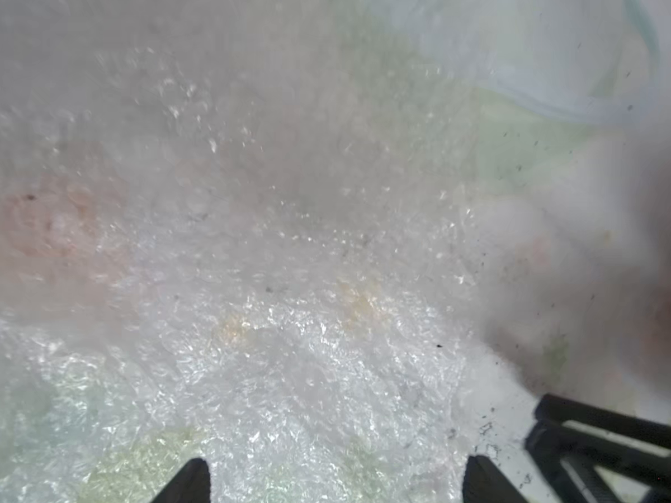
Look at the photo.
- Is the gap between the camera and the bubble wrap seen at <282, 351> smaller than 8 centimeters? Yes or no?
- no
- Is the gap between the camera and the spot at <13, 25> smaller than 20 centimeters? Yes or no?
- yes
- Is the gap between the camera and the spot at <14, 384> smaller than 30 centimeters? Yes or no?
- yes
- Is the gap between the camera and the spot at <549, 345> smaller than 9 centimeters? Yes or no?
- no
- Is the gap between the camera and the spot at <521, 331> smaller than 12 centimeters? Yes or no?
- no
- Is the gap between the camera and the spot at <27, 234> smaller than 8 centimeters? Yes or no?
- no
